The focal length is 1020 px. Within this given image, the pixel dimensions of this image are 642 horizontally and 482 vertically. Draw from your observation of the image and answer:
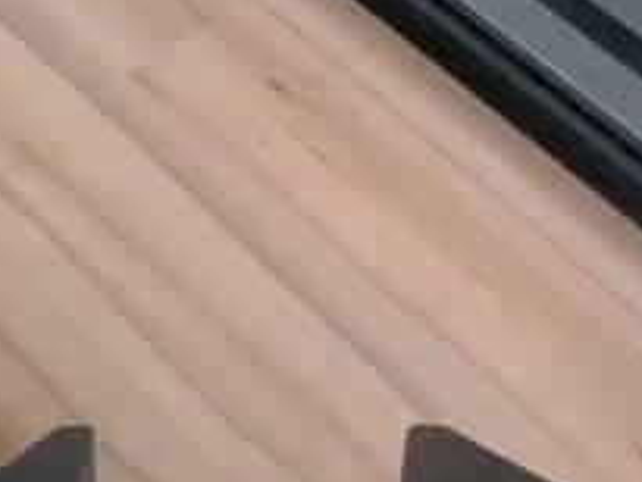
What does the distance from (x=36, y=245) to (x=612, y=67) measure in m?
1.466

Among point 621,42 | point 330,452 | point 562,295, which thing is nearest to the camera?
point 330,452

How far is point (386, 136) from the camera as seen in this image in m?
0.438

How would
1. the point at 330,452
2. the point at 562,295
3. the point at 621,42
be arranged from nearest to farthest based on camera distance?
the point at 330,452 → the point at 562,295 → the point at 621,42

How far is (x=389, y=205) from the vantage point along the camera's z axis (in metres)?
0.420

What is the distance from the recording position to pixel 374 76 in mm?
453

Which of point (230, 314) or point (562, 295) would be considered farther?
point (562, 295)

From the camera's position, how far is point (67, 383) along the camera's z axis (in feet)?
1.144

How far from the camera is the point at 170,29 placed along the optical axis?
44.2 cm

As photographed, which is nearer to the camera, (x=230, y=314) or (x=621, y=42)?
(x=230, y=314)

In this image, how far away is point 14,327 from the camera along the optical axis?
1.165ft

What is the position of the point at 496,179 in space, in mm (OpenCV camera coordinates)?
(70, -25, 438)

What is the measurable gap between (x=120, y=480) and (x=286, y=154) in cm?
15.4

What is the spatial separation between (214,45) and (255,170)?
6.7 centimetres

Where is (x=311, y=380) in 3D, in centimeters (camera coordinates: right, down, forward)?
(-0.5, 5.1, 37.2)

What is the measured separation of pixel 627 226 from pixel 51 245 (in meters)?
0.236

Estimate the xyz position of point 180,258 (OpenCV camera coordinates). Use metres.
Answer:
(-0.055, 0.007, 0.385)

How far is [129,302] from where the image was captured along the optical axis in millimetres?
371

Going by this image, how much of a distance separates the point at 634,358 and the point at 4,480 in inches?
13.99

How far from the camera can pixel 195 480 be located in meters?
0.342

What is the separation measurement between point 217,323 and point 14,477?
0.289 meters

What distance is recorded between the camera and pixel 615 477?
1.248 feet
